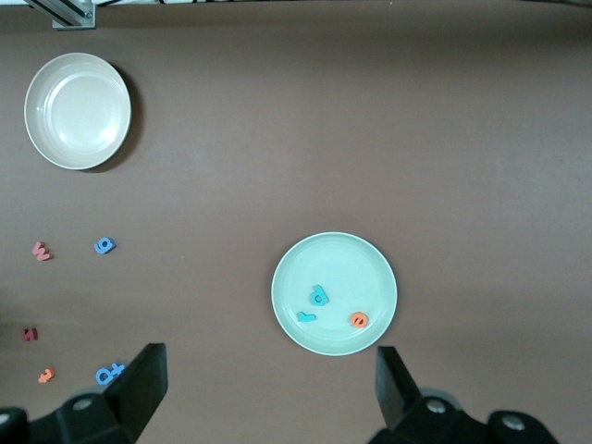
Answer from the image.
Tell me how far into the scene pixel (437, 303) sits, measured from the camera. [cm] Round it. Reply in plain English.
In this image, the depth of pixel (437, 303) is roughly 57 cm.
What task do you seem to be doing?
You seem to be sorting small colorful letters from the table onto a plate.
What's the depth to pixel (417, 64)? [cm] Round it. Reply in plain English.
The z-distance from the camera to pixel (417, 64) is 56 cm.
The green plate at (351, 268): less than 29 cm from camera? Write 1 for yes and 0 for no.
0
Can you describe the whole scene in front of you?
A plain brownish-grey table holds two round plates, one white and one turquoise, along with several small colorful letter-shaped pieces. Some of the pieces lie on the turquoise plate, while the others are scattered on the left side of the table. Two black gripper fingers reach in from the bottom edge.
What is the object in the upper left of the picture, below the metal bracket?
It is an empty white plate.
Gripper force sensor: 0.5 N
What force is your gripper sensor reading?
0.5 N
